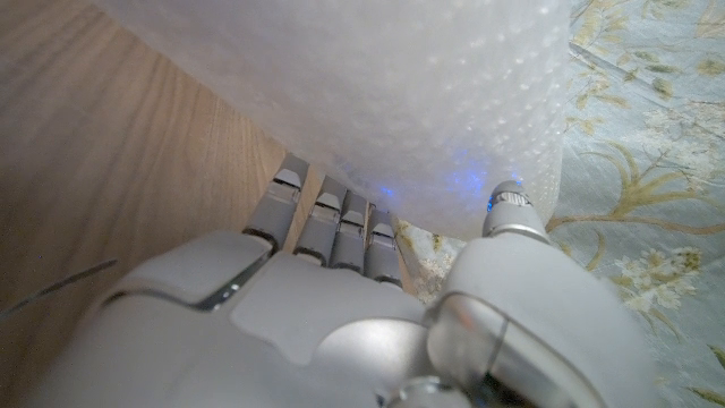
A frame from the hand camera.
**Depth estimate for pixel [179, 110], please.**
About 17.6 cm.

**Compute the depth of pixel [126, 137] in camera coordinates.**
It's roughly 13.2 cm from the lens.

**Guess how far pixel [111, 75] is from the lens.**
The camera is 14.3 cm from pixel [111, 75].

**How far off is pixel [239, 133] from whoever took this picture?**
Close to 23.0 cm.

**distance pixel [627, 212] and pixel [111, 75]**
It's about 58.5 cm.

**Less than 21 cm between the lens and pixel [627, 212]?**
No

